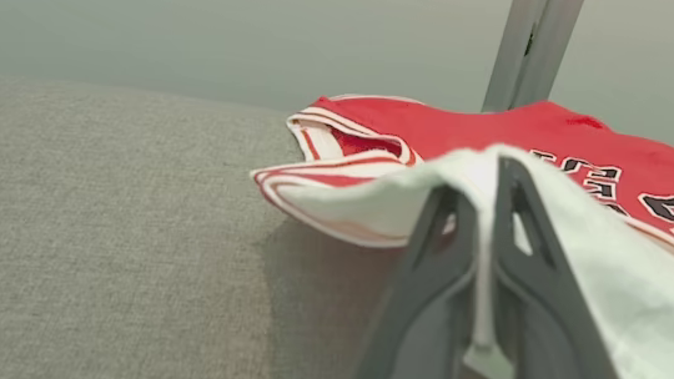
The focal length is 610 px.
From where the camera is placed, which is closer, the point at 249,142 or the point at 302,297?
the point at 302,297

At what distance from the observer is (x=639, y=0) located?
0.601m

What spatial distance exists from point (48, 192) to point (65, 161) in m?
0.027

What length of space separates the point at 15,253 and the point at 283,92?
44.0 centimetres

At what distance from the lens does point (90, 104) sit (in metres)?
0.376

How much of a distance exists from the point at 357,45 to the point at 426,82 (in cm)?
8.8

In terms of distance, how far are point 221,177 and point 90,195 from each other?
0.057m

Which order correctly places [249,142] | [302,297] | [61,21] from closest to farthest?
[302,297], [249,142], [61,21]

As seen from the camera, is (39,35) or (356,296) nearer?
(356,296)

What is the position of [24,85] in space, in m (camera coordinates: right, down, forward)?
(-0.182, -0.063, 0.393)

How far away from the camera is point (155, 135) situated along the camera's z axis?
13.74 inches

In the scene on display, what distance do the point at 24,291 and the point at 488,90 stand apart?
53.4 centimetres

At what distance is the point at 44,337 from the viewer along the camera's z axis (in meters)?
0.237

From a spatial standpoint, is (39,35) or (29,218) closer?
(29,218)

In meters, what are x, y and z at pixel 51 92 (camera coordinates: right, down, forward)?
(-0.163, -0.058, 0.386)

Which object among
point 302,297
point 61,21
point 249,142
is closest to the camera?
point 302,297

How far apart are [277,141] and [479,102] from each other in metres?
0.387

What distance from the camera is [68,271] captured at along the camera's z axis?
0.262 m

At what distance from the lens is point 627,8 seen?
60.6 centimetres

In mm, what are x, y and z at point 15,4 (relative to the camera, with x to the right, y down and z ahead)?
(-304, -180, 633)

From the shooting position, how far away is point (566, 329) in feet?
0.221

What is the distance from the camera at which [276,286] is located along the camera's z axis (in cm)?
26.3

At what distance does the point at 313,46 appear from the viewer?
0.650 meters
